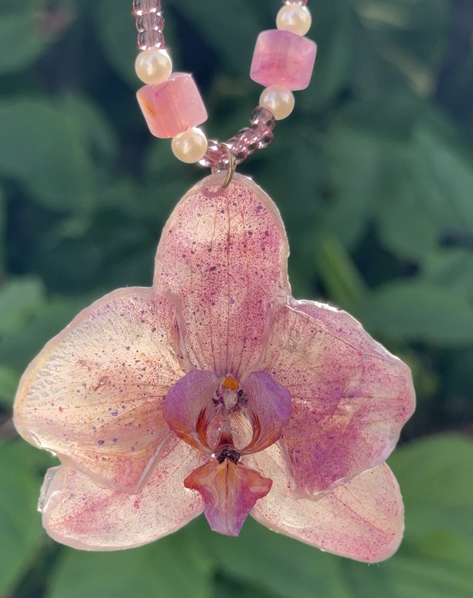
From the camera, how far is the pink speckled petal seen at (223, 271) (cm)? 12.9 centimeters
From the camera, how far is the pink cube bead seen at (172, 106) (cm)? 12.9 centimeters
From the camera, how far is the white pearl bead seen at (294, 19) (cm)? 13.7 centimeters
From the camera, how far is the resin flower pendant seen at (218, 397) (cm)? 12.9 centimeters
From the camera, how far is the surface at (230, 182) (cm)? 12.7 centimeters
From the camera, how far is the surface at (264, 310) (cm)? 13.0 centimeters
